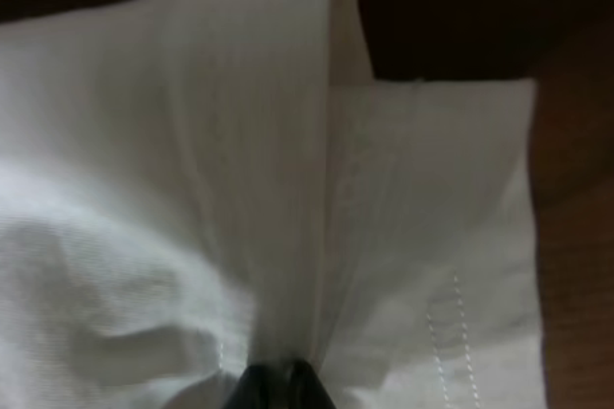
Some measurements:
**Question:** Move the jaws to point at the white cloth at pixel (105,169): how far each way? In cm, please.
**Answer:** left 2.8; up 5.2

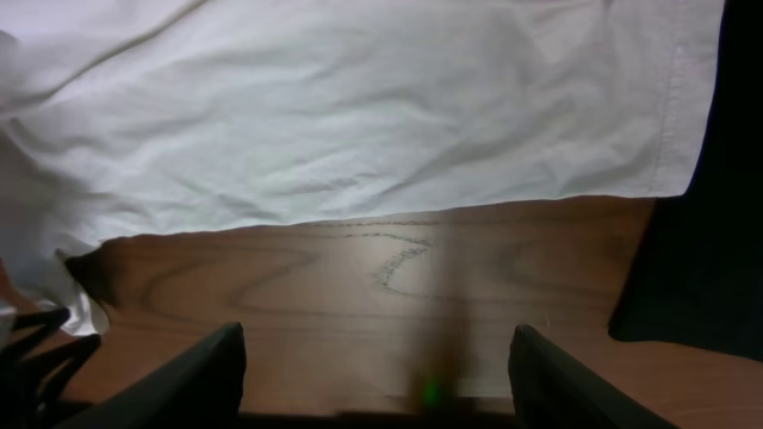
**Question:** Move the jaws to point at the white cloth at pixel (223,113): how far each way? In cm, please.
**Answer:** left 10.9; up 2.2

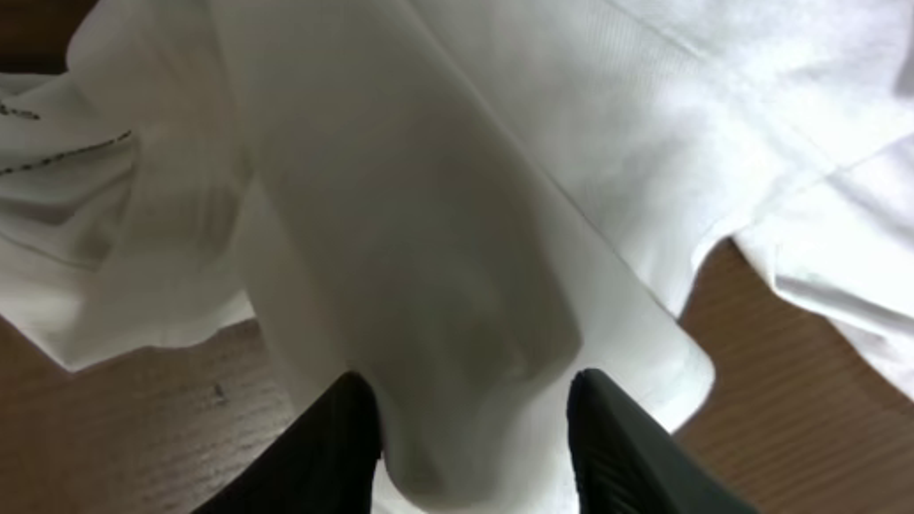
**Question:** Move the jaws to point at the white fabric at pixel (468,87): how far each way? In cm, please.
**Answer:** left 0.0; up 4.9

